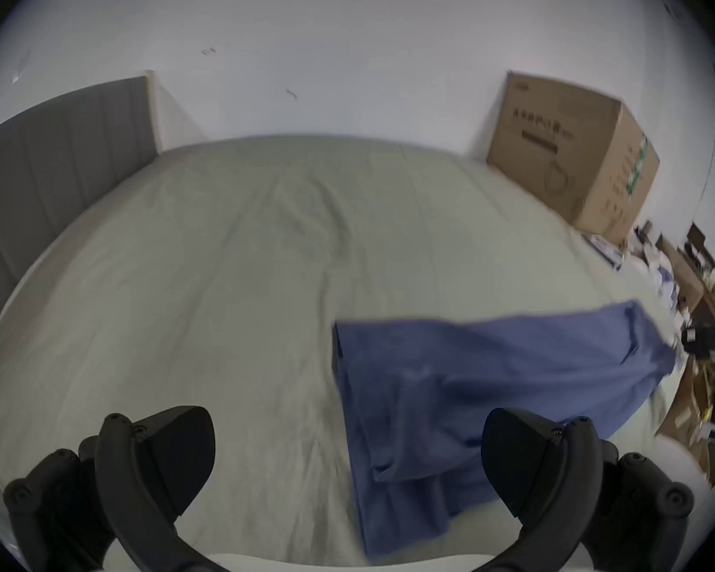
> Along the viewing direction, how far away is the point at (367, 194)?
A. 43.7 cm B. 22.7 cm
A. 43.7 cm
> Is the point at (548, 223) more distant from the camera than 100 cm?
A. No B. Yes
A. No
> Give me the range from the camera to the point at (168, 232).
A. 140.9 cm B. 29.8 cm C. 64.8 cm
B. 29.8 cm
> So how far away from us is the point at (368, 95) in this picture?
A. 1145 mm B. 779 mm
B. 779 mm
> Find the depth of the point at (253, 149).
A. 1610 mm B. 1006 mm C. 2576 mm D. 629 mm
D. 629 mm
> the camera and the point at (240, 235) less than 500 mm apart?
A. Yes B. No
A. Yes
